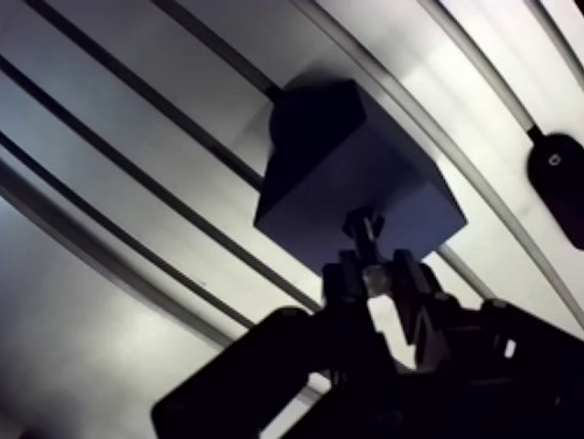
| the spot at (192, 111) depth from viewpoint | 25.6 centimeters |
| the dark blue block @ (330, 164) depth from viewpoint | 19.3 centimeters |
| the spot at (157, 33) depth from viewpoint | 23.2 centimeters |
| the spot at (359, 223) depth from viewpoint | 20.0 centimeters |
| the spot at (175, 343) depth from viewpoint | 34.8 centimeters |
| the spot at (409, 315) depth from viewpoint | 14.7 centimeters |
